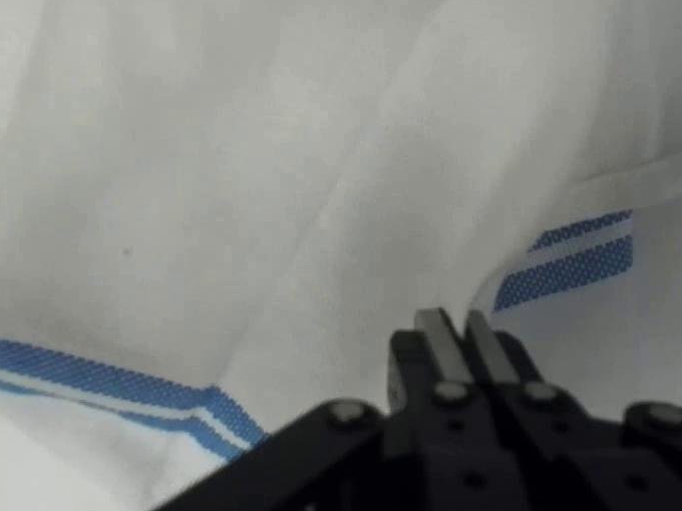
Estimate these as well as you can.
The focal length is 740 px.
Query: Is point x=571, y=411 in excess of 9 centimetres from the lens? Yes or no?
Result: yes
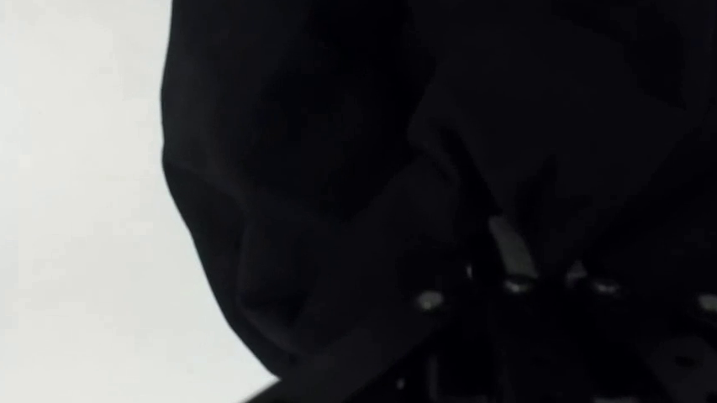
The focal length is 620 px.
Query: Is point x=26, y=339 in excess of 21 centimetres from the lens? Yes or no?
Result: yes
